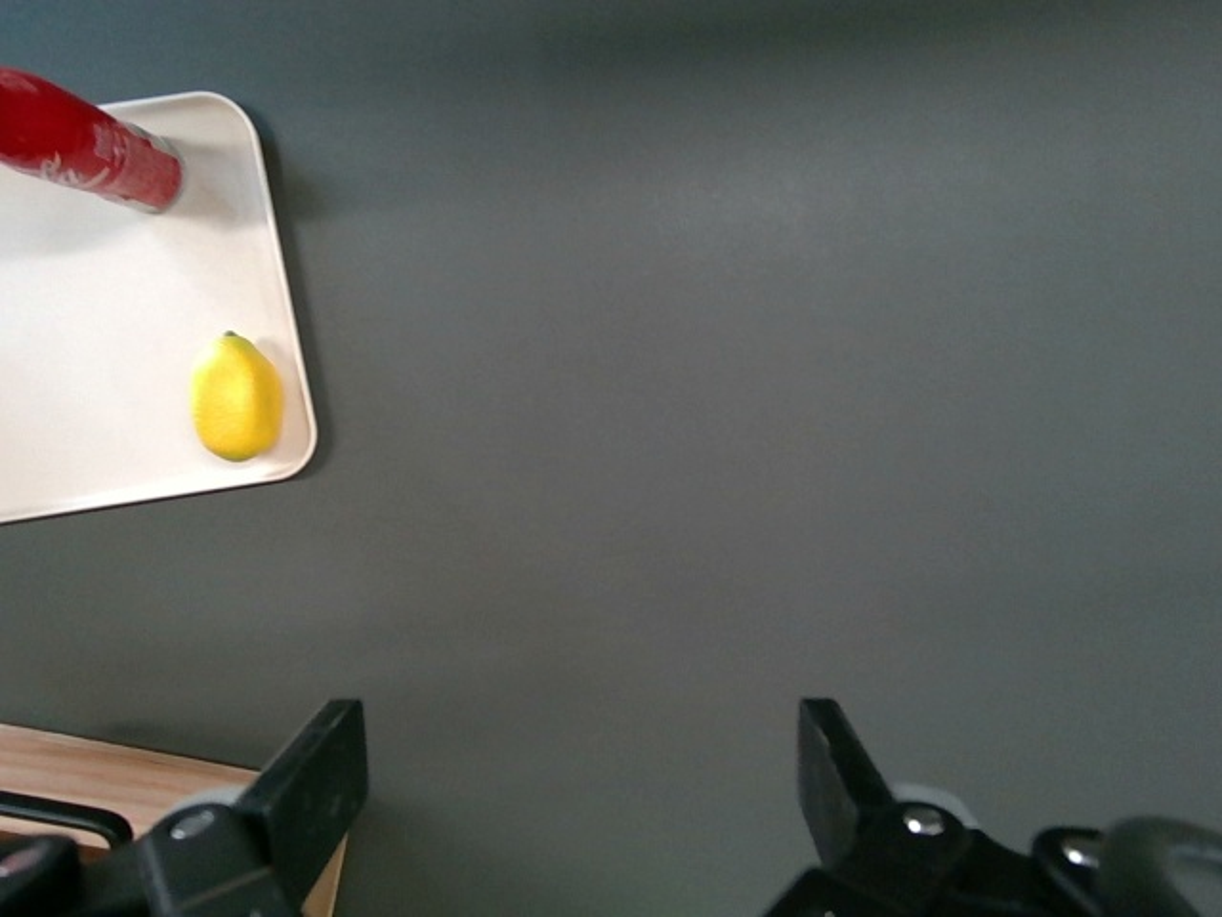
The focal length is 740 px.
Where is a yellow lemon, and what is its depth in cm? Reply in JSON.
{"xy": [235, 381], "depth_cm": 48.0}
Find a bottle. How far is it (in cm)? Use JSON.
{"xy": [58, 138], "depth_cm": 38.5}
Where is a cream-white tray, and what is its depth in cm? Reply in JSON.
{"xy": [117, 295], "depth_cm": 50.9}
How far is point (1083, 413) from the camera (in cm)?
54.6
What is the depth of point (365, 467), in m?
0.531
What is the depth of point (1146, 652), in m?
0.574
